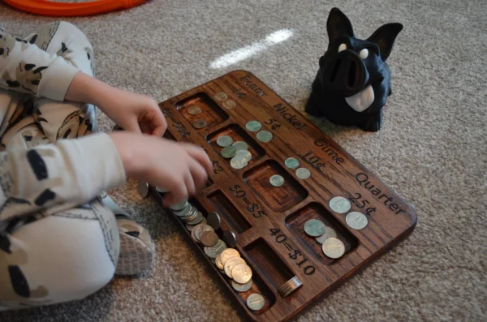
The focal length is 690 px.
[request] how wide the wooden tray slot at (328, 221) is? (in inches)
[reply] 1.8
[request] What would a ruler say the pile of coin at (325, 238) is, lengthwise? (in inches)
[reply] 2.1
[request] What's the end-to-end length of the wooden tray slot at (328, 221)? (in inches)
[reply] 3.2
[request] If you measured straight from the pile of coin at (325, 238) to the black pig piggy bank at (352, 75) with a ruler, what would you get? (in inches)
[reply] 7.8
[request] Checking: how far is the wooden tray slot at (328, 221) from my camera right now? (in inches)
[reply] 30.6
[request] Could you estimate how far the black pig piggy bank is from the camera? (in inches)
[reply] 31.9
